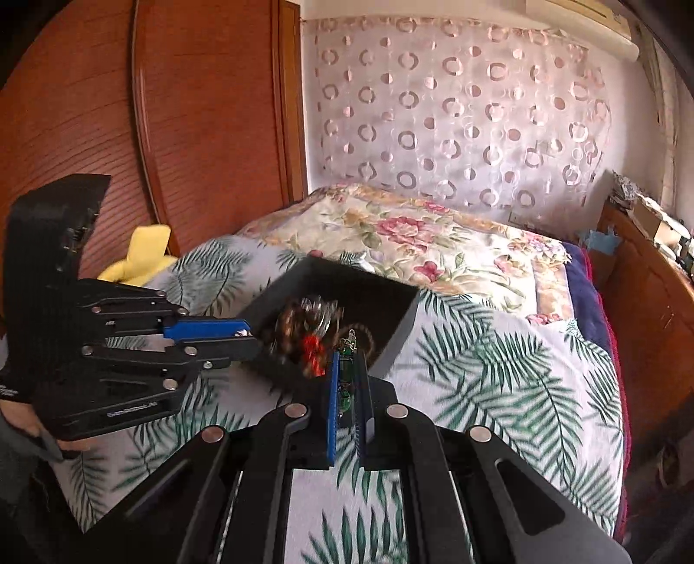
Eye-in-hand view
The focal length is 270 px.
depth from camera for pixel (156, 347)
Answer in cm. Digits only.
25.8
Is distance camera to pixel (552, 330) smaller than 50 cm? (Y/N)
Y.
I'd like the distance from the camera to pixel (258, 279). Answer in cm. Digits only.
35.5
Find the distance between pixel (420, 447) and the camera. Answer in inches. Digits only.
2.4
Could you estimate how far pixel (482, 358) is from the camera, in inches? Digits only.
9.4
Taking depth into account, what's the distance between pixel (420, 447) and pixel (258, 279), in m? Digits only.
0.331
